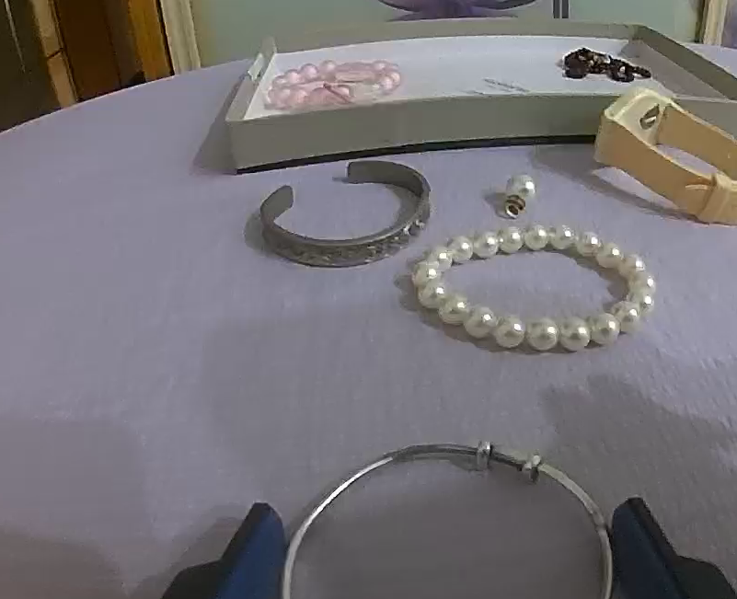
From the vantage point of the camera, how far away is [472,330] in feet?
0.529

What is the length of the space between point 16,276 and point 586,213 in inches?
10.05

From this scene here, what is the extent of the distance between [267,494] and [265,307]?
7.2cm

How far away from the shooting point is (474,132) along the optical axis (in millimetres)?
258

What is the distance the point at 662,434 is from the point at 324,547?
90 mm

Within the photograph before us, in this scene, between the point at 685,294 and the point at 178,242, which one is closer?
the point at 685,294

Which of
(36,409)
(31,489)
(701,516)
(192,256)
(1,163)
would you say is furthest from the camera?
(1,163)

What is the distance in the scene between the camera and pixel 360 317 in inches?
6.96

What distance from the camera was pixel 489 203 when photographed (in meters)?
0.223

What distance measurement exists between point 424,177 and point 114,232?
14.3 centimetres

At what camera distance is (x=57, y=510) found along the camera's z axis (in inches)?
5.21

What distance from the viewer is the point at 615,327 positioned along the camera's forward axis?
0.153m

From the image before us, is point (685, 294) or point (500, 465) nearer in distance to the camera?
point (500, 465)

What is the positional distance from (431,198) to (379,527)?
0.145m

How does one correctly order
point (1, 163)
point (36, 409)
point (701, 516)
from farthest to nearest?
point (1, 163) > point (36, 409) > point (701, 516)

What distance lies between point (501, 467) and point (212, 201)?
0.597 ft

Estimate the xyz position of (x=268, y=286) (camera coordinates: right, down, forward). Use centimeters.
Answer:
(-3.5, -0.5, 19.5)

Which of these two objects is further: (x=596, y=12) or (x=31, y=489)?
(x=596, y=12)

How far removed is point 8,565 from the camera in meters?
0.119

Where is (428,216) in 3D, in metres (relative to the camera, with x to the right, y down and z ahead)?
(0.023, -0.032, 0.216)

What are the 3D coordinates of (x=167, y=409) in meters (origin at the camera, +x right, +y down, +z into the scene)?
(-0.059, 0.030, 0.156)

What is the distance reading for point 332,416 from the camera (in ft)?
0.483

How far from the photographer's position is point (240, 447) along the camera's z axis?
14.3 cm
